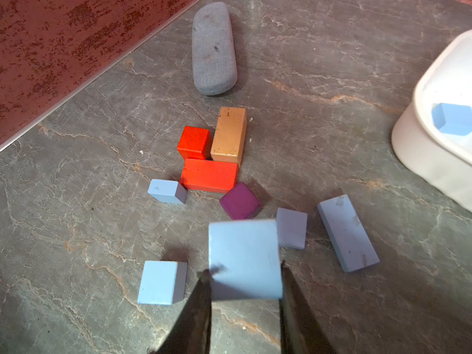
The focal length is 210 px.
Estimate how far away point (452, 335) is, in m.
0.167
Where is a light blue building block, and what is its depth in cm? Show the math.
Location: (355, 250)
Opposite edges: (331, 240), (362, 226)
Size in the image = √((362 − 331)² + (240 − 226)²) = 34 px
Real size ≈ 3.1 cm
Distance from the camera = focal length × real size ÷ size in the image = 210 × 3.1 ÷ 34 = 19.1 cm
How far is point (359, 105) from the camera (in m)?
0.262
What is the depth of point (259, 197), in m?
0.224
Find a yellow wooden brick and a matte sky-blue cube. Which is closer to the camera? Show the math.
Yellow wooden brick: pixel (230, 131), depth ≈ 22.6 cm
Matte sky-blue cube: pixel (166, 190), depth ≈ 20.4 cm
Comparison: 20.4 < 22.6
Answer: matte sky-blue cube
